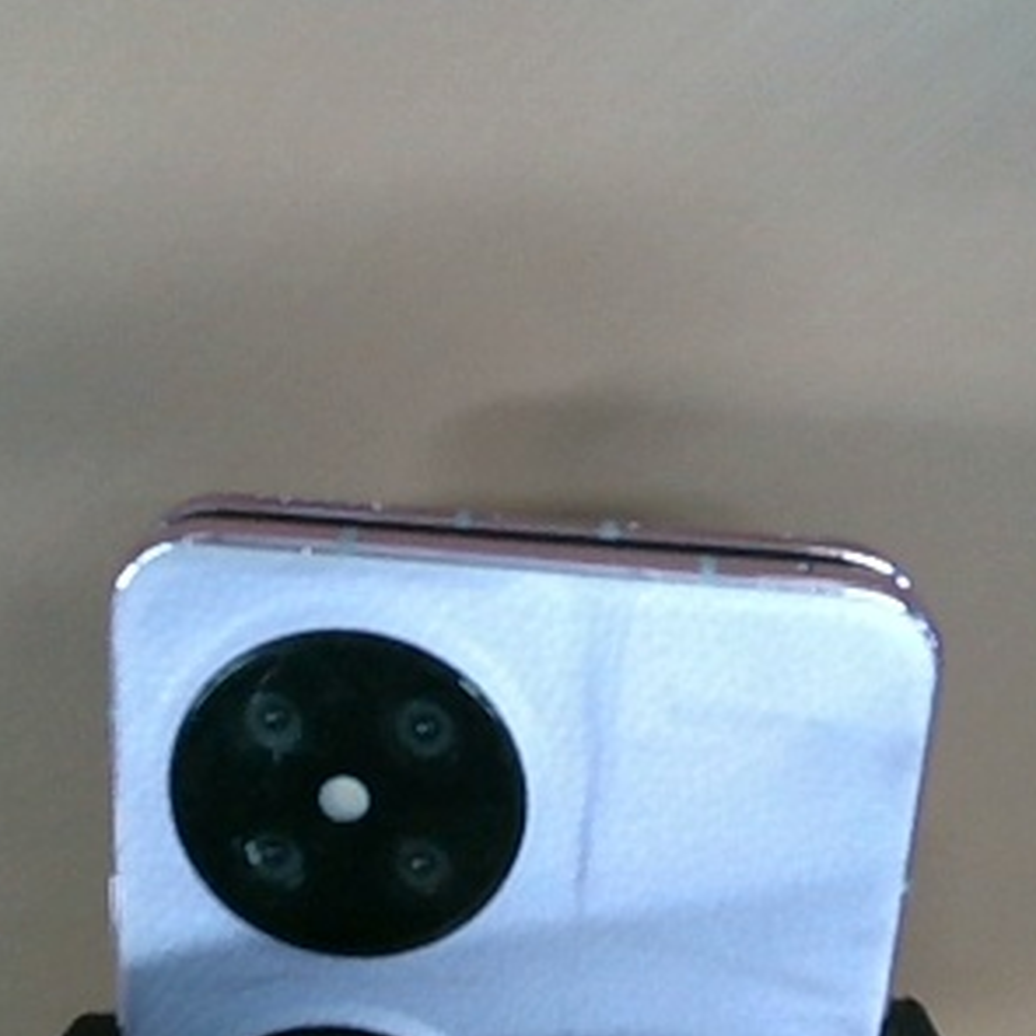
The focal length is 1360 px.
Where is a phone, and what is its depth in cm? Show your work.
Position in the image: (516, 820)
Edge pixels: (113, 897), (891, 954)
Span in pixels = sqrt((891 - 113)**2 + (954 - 897)**2) = 780 px
Physical span ~ 7.2 cm
Depth = focal length * physical span / span in pixels = 1360 * 7.2 / 780 = 12.6 cm
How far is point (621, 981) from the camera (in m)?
0.125
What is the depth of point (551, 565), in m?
0.115
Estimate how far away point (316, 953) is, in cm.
12.3
